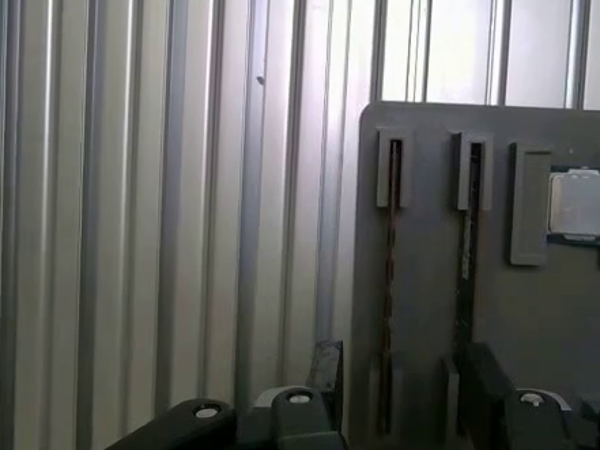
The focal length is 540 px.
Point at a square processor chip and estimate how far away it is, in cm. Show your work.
Position in the image: (587, 196)
Edges: (584, 243), (587, 167)
Size in the image = sqrt((587 - 584)**2 + (243 - 167)**2) = 76 px
Physical size ~ 3.6 cm
Distance from the camera = focal length * physical size / size in the image = 540 * 3.6 / 76 = 25.6 cm
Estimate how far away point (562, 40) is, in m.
0.263
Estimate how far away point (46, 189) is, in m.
0.266
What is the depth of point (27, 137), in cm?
26.4
